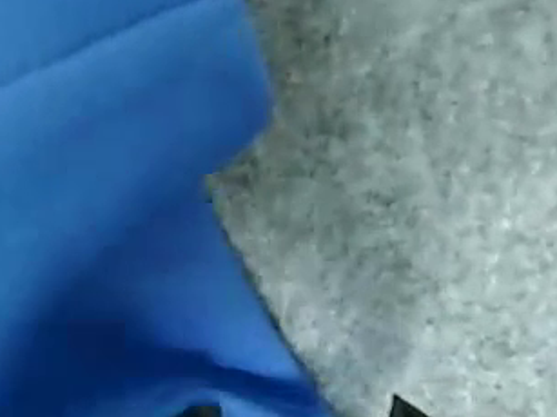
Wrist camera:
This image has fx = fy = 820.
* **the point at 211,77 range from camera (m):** 0.090
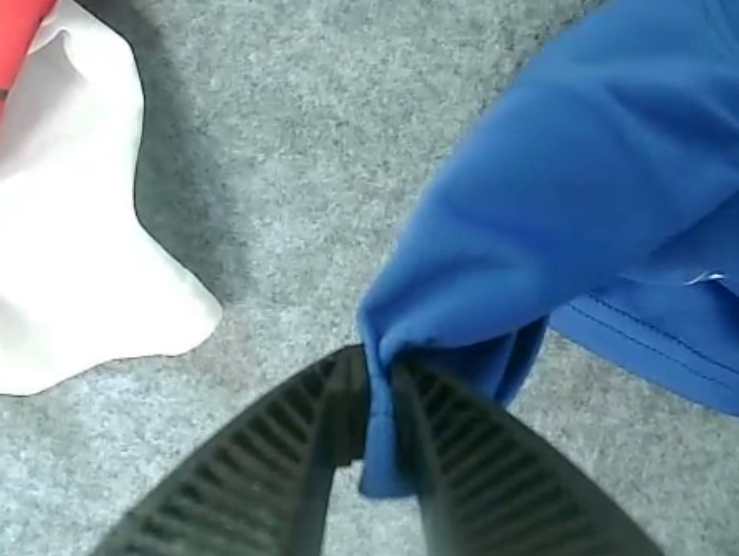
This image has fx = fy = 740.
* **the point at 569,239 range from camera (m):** 0.140
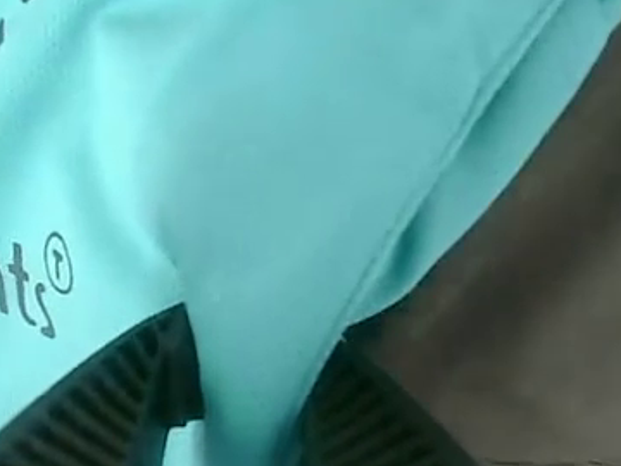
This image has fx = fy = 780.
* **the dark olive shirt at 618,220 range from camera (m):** 0.193
